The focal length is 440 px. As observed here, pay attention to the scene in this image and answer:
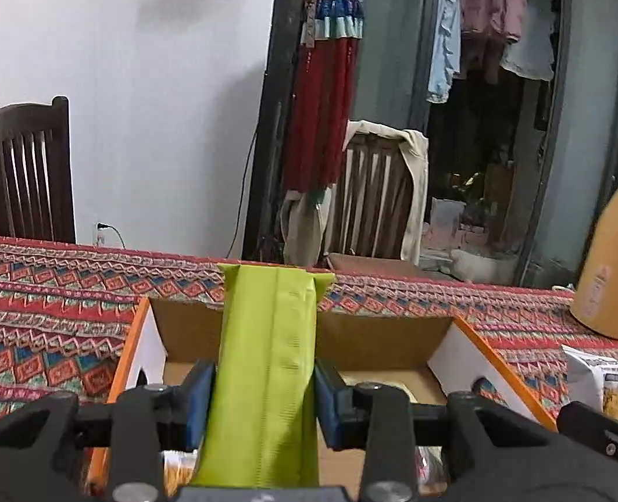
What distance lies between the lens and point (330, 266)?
5.207 ft

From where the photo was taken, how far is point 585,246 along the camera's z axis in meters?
2.414

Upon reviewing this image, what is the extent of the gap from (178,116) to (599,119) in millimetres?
2398

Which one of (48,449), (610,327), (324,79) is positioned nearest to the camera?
(48,449)

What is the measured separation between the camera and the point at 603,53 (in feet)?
6.573

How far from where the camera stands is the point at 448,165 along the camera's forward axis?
3.719m

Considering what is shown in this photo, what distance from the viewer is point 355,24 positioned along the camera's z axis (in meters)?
1.380

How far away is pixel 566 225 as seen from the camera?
92.80 inches

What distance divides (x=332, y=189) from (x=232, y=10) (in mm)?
911

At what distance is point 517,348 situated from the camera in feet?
1.806

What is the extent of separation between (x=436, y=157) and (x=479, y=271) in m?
1.198

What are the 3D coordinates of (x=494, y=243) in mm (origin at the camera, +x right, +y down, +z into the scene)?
(1704, -73, 3732)

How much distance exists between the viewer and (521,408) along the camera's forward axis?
322 millimetres

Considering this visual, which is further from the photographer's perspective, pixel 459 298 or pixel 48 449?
pixel 459 298

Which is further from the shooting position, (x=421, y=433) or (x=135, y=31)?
(x=135, y=31)

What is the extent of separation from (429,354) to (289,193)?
123.8cm

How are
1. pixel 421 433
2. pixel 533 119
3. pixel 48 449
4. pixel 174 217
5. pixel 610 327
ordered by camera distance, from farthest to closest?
pixel 533 119, pixel 174 217, pixel 610 327, pixel 421 433, pixel 48 449

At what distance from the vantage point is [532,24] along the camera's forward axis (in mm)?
2427

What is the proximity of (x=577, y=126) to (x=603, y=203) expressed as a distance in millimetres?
542

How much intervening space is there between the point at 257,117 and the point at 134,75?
57.5 cm

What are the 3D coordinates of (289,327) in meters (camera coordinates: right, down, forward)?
(-0.007, 0.028, 0.156)

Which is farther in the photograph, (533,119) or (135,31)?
(533,119)

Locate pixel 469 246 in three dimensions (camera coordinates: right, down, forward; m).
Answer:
(1.403, -0.043, 3.616)
